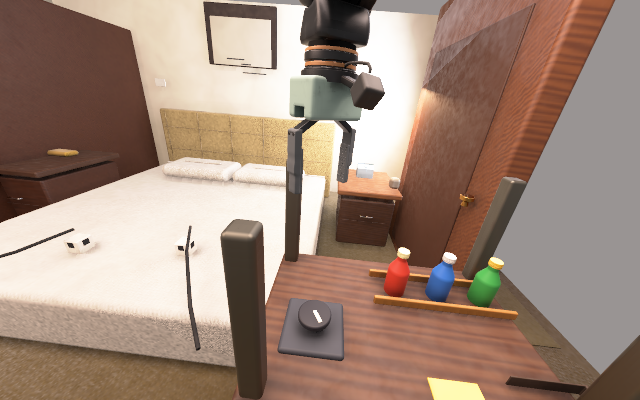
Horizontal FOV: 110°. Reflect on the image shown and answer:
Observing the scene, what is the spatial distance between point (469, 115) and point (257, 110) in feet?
8.451

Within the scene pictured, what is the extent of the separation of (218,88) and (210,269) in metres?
2.597

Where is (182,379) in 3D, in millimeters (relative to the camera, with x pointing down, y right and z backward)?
(844, -646, -1057)

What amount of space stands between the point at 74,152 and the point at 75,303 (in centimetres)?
189.3

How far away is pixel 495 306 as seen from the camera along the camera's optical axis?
57.7 centimetres

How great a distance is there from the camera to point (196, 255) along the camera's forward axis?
135.0 cm

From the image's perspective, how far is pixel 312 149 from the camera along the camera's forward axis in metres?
2.897

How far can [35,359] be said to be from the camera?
1.085 meters

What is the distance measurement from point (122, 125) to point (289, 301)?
11.320 ft

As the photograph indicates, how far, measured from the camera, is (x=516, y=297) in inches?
67.17

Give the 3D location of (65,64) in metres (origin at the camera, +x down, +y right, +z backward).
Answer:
(-1.287, -2.418, -2.137)

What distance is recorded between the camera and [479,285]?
55.6 centimetres

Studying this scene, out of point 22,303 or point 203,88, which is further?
point 203,88

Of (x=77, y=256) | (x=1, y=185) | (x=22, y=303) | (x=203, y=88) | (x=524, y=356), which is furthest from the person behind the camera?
(x=203, y=88)

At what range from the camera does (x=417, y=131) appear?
6.015 ft

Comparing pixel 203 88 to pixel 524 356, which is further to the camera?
pixel 203 88

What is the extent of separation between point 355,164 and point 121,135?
117.91 inches

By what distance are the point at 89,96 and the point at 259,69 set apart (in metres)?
1.813

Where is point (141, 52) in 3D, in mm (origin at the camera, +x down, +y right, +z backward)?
(-1860, -2251, -2836)

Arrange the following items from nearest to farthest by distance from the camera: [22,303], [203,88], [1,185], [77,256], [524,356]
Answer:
[524,356], [22,303], [77,256], [1,185], [203,88]

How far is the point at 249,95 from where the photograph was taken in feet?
9.654

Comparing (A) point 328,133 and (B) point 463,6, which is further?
(A) point 328,133

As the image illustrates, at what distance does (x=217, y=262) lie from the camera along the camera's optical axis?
4.294 feet
